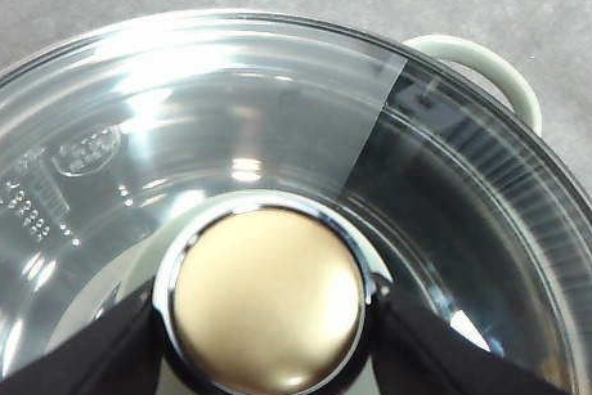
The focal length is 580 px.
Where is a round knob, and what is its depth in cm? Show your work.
Position in the image: (269, 292)
Edges: (173, 303), (362, 303)
Apparent size = 362 - 173 = 189 px
Physical size ~ 3.5 cm
Distance from the camera = focal length * physical size / apparent size = 580 * 3.5 / 189 = 10.7 cm
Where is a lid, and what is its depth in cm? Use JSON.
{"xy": [12, 227], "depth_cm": 20.5}
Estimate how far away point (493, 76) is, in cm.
24.2
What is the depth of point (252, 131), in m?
0.24
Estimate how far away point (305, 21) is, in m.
0.22
